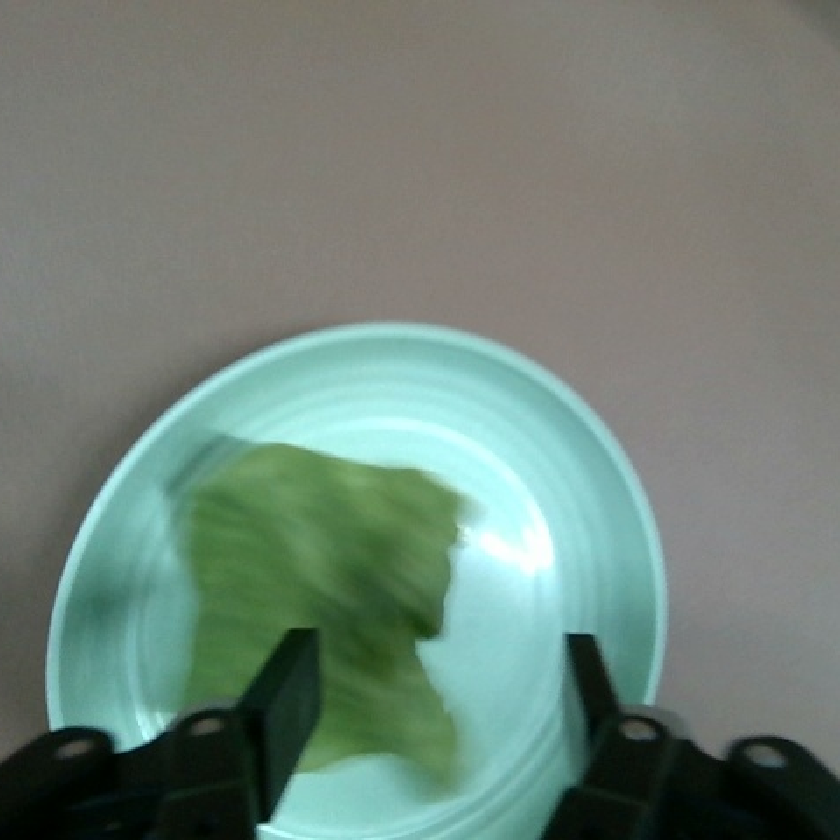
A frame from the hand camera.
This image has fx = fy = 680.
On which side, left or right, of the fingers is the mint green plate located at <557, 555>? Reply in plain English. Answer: My answer: right.
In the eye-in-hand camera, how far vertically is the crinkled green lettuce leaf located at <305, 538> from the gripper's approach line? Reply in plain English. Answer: Shift 23 mm up to line up.
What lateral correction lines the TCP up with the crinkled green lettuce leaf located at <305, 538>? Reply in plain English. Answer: Roughly 46 mm to the left for the crinkled green lettuce leaf located at <305, 538>.
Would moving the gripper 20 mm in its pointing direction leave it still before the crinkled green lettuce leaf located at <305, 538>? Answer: yes
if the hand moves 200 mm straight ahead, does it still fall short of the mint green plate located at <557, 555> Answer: no
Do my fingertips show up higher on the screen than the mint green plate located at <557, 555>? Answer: No.
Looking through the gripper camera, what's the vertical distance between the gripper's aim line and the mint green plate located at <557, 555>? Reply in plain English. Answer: Jog 8 mm up.
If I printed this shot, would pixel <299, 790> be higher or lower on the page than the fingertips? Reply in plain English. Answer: Pixel <299, 790> is lower in the shot.
